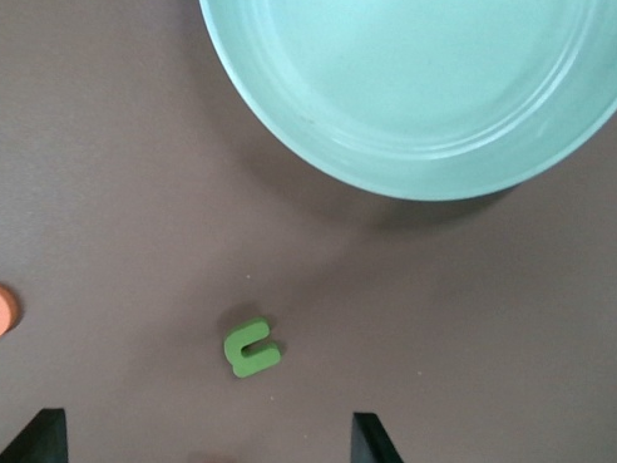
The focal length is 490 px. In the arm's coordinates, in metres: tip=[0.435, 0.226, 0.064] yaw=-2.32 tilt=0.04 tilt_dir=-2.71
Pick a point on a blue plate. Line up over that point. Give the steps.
Blue plate: at (430, 72)
Going straight down, the gripper lands at: (215, 348)
Error right in the picture ≈ 0.099 m
Error up in the picture ≈ 0.128 m
Picture right, in the arm's axes = (cos(yaw), sin(yaw)) = (cos(-2.32), sin(-2.32)) = (-0.681, -0.732)
Picture up, in the arm's axes = (-sin(yaw), cos(yaw)) = (0.732, -0.681)
Move = error right · picture right + error up · picture up = 0.099 · (-0.681, -0.732) + 0.128 · (0.732, -0.681) = (0.026, -0.160) m
Goal = tip + move = (0.435, 0.226) + (0.026, -0.160) = (0.461, 0.066) m
Distance to move = √(0.026² + (-0.160)²) = 0.162 m
Lined up before moving (within 0.02 m)? 0.162 ≥ 0.02, so no
